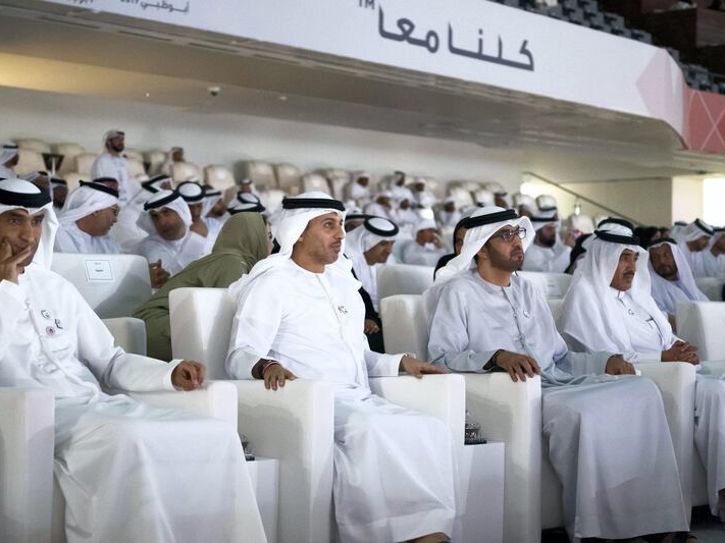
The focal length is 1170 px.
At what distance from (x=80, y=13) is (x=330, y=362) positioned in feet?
15.6

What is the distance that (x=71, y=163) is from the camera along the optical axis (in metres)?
12.3

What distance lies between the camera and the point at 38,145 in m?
12.5

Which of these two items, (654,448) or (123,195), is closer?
(654,448)

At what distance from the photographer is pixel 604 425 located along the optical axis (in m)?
4.15

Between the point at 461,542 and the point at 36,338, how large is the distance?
153 centimetres

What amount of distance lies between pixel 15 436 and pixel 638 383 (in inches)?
93.5

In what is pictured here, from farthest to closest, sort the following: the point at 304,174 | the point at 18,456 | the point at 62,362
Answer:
1. the point at 304,174
2. the point at 62,362
3. the point at 18,456

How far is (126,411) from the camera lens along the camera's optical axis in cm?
320

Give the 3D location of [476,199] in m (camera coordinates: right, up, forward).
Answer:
(1.62, 1.03, 16.70)

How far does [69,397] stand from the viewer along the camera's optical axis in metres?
3.37

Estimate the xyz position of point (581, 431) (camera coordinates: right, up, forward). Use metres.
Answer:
(0.76, -0.55, 4.07)

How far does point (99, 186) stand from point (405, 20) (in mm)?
4733

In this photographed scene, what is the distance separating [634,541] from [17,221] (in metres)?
2.37

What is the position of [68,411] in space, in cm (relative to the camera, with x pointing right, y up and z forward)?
(-80, -38, 319)

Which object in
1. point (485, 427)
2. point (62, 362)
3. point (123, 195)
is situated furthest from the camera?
point (123, 195)

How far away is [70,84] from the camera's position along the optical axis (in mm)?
12184

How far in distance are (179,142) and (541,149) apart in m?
5.37

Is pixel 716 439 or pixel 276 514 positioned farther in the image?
pixel 716 439

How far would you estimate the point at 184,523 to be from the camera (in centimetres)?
301

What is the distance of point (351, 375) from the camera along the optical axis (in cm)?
399

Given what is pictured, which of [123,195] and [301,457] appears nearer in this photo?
[301,457]

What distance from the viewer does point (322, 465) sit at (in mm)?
3483
